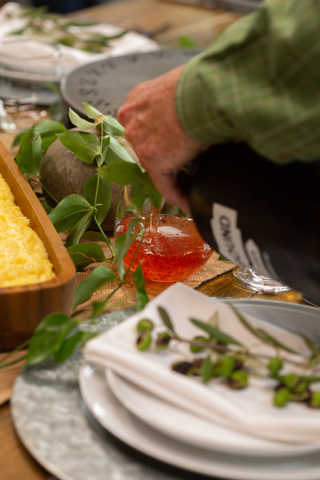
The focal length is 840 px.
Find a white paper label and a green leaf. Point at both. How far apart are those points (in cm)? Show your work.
White paper label: at (236, 241), depth ≈ 64.8 cm
Green leaf: at (261, 333), depth ≈ 61.3 cm
Difference across the image ≈ 6.9 cm
Depth difference = 64.8 - 61.3 = 3.5 cm
Straight-line distance = sqrt(difference across the image^2 + depth difference^2) = sqrt(6.9^2 + 3.5^2) = 7.7 cm
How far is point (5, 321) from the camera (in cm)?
64.5
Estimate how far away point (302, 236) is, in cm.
61.4
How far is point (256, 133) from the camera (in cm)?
59.3
